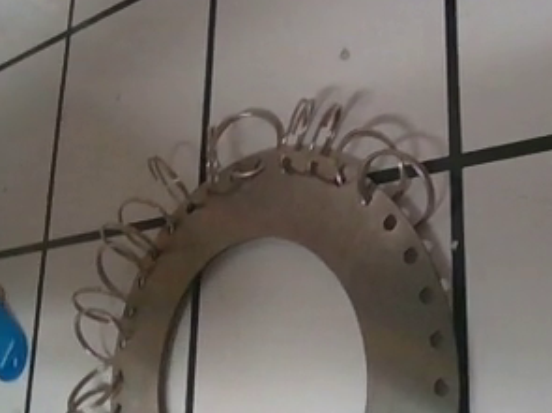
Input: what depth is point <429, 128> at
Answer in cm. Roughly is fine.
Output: It's 20 centimetres away.
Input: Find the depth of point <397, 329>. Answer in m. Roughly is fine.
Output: About 0.19 metres from the camera.
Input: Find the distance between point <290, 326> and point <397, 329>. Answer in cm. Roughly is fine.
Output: Around 4 centimetres, point to point.
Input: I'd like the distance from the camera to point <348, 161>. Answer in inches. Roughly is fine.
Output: I'd say 9 inches.
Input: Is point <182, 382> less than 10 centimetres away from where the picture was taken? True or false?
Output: False
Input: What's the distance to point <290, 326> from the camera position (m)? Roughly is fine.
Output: Point <290, 326> sits about 0.22 metres away.
